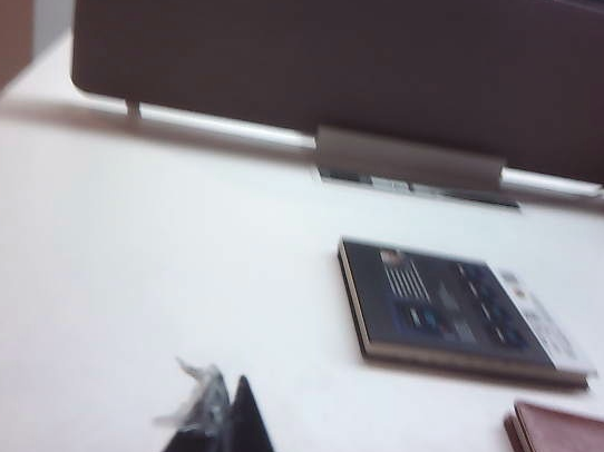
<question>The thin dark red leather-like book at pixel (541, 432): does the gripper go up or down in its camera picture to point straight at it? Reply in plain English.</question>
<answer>From the wrist cam's viewpoint, getting the tool on the thin dark red leather-like book at pixel (541, 432) means going down.</answer>
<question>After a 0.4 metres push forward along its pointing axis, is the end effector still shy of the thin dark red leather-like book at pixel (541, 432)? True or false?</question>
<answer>false</answer>
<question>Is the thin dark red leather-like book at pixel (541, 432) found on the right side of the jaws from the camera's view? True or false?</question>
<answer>true</answer>
